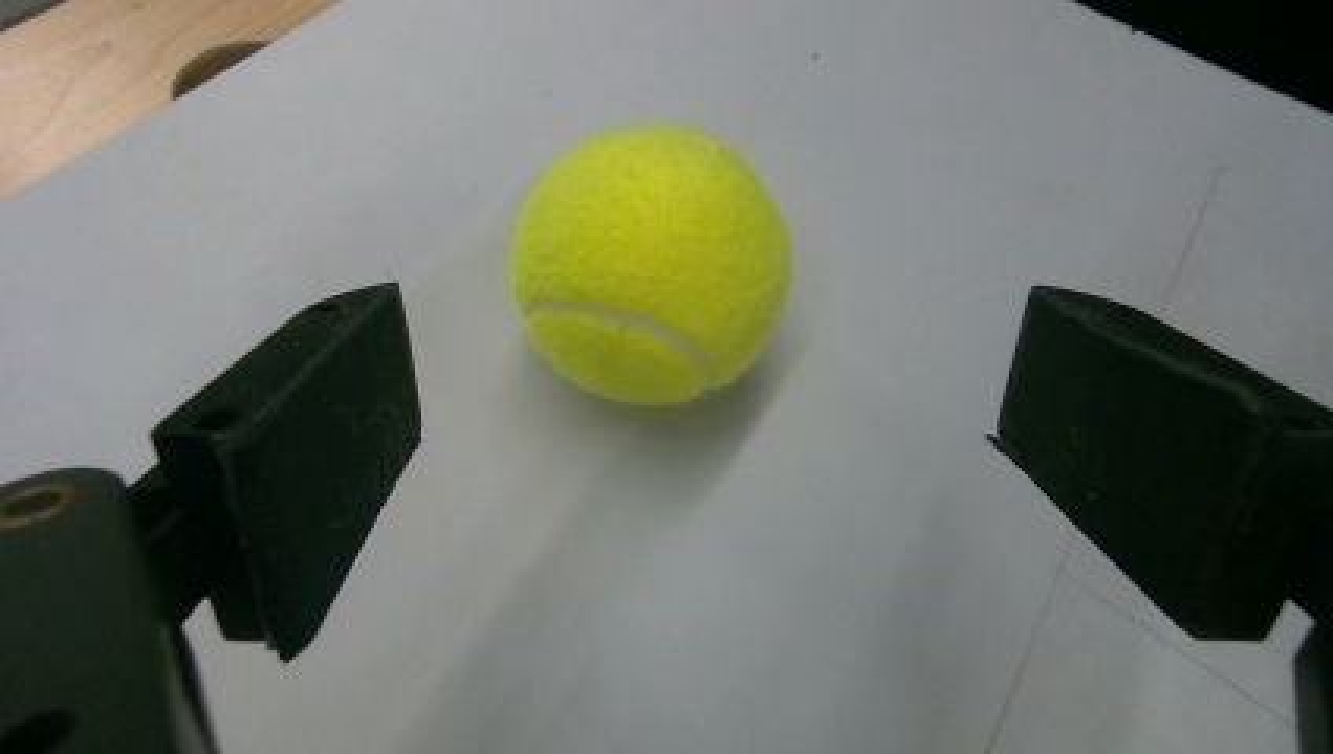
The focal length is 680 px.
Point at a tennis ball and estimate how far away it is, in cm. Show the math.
Position in the image: (649, 259)
Endpoints: (601, 136), (700, 394)
Size in the image = √((700 − 601)² + (394 − 136)²) = 276 px
True size ≈ 6.0 cm
Distance = focal length × true size / size in the image = 680 × 6.0 / 276 = 14.8 cm
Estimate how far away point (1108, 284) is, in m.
0.225
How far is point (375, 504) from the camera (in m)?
0.087
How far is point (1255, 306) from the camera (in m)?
0.227
